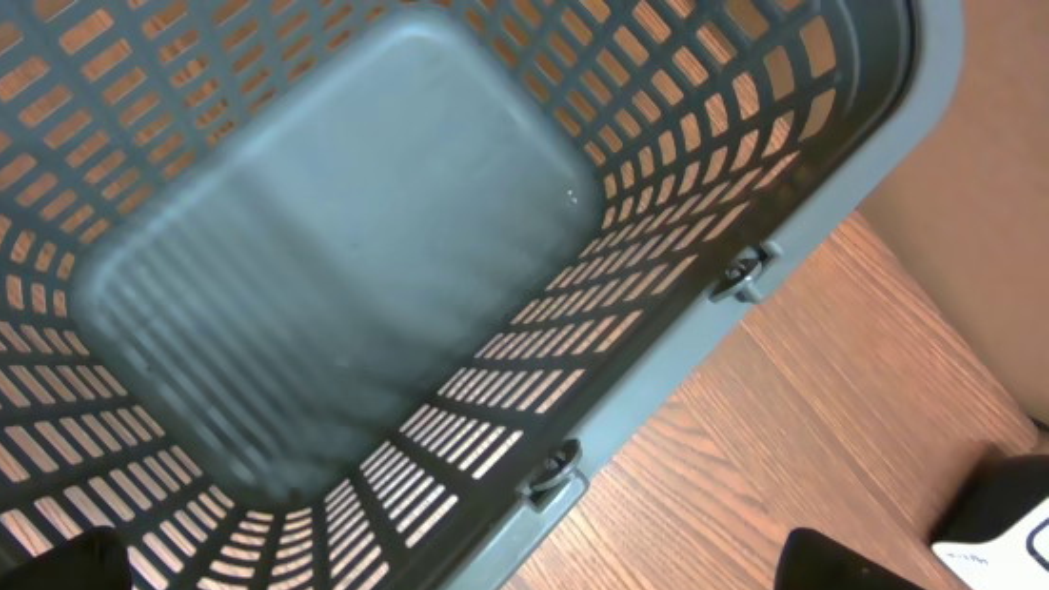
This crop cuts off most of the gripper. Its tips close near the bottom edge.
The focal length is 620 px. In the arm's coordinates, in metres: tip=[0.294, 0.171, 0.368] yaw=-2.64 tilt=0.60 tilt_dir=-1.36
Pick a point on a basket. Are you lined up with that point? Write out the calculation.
Basket: at (297, 259)
Going straight down, the gripper lands at: (342, 446)
Offset right in the image ~ -0.036 m
Offset up in the image ~ 0.134 m
Image right, in the arm's axes = (cos(yaw), sin(yaw)) = (cos(-2.64), sin(-2.64)) = (-0.877, -0.481)
Image up, in the arm's axes = (-sin(yaw), cos(yaw)) = (0.481, -0.877)
Move = offset right * image right + offset up * image up = -0.036 * (-0.877, -0.481) + 0.134 * (0.481, -0.877) = (0.096, -0.100) m
New position = tip + move = (0.294, 0.171) + (0.096, -0.100) = (0.390, 0.071) m
Length of the move = sqrt(0.096**2 + (-0.100)**2) = 0.139 m
Lined up (within 0.02 m)? 0.139 >= 0.02, so no
